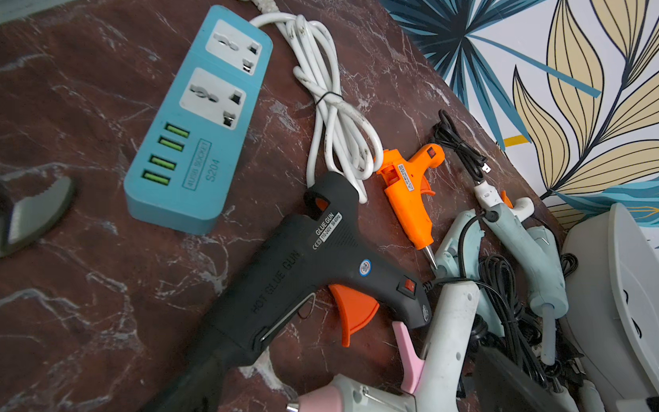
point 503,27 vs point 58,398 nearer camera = point 58,398
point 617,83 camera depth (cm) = 37
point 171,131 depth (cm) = 17
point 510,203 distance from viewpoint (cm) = 39
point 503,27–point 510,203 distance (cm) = 25
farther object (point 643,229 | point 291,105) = point 643,229
